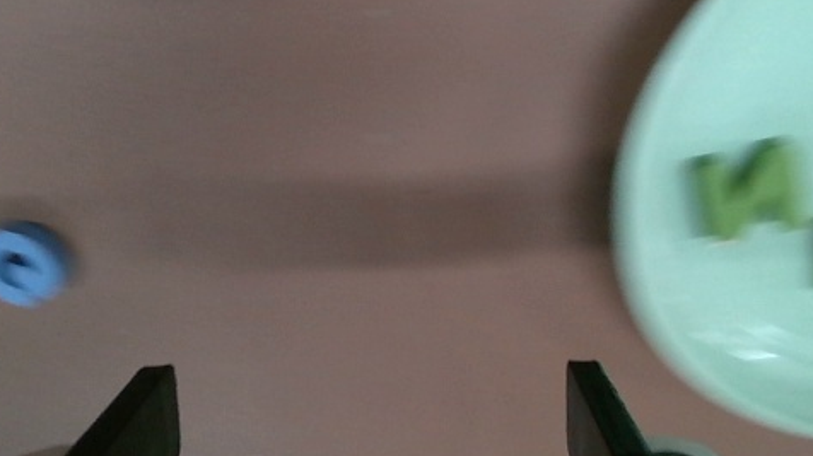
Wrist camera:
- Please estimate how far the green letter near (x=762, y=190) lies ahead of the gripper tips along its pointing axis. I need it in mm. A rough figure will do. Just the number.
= 49
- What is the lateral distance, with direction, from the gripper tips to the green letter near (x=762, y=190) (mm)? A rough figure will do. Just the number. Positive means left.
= -122
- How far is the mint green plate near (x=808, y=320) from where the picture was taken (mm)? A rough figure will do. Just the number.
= 232
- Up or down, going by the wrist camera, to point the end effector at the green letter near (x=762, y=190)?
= up
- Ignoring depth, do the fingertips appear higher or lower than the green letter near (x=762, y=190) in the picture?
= lower
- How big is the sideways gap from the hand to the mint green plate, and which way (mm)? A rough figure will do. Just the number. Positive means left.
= -150
